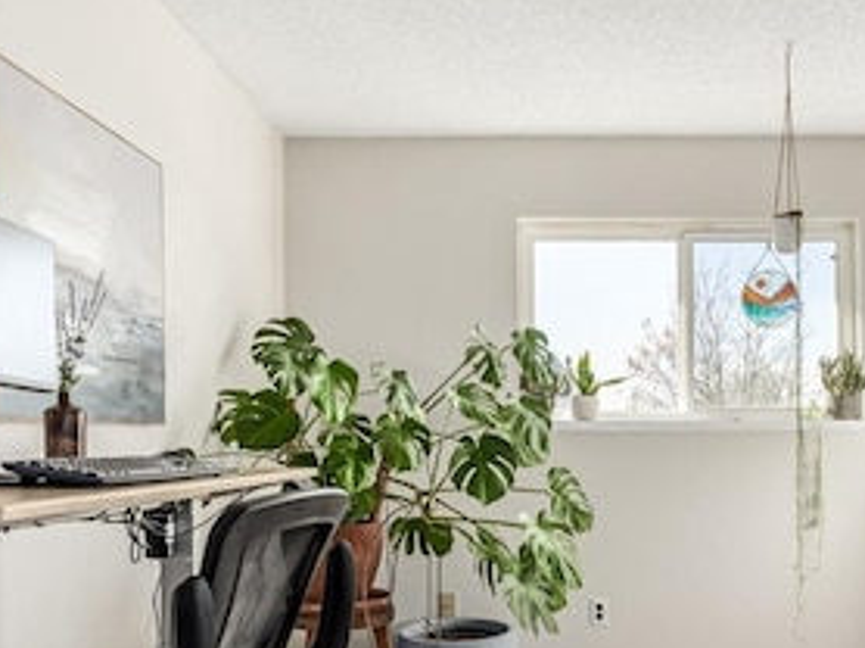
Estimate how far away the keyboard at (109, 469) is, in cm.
144.1
